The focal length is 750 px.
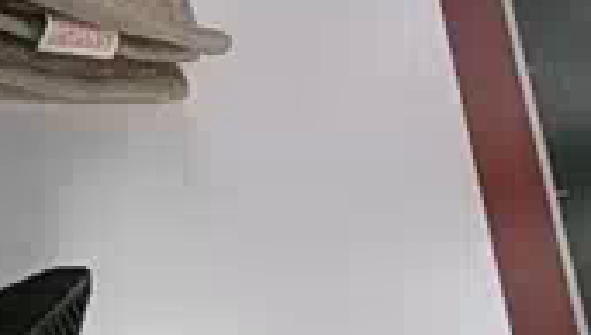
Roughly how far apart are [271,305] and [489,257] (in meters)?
0.202

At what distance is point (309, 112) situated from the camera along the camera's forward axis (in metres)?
0.362

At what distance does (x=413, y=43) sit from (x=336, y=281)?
172 mm

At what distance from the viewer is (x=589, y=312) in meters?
3.046

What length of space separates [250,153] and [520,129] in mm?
2725

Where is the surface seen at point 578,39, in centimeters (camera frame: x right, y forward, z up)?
(150.0, 380.2, 67.4)

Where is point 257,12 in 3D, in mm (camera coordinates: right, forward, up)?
(-17, 348, 73)

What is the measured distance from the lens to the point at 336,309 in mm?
348

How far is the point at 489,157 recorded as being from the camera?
8.548 ft

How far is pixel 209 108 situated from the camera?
1.027 ft

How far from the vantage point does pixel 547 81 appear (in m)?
3.257

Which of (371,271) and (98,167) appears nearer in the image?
(98,167)

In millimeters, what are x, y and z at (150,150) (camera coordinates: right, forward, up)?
(-53, 286, 7)

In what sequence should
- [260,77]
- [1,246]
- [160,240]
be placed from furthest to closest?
[260,77], [160,240], [1,246]

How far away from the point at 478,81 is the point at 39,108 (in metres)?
2.562

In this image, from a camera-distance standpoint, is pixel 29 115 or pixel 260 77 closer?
pixel 29 115

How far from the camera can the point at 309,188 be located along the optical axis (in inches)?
13.80

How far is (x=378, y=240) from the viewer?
383 millimetres

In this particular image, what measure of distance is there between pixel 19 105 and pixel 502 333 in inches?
12.91

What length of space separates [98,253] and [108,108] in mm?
52

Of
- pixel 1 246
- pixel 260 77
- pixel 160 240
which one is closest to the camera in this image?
pixel 1 246

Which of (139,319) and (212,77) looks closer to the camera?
(139,319)

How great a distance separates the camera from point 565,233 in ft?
9.910
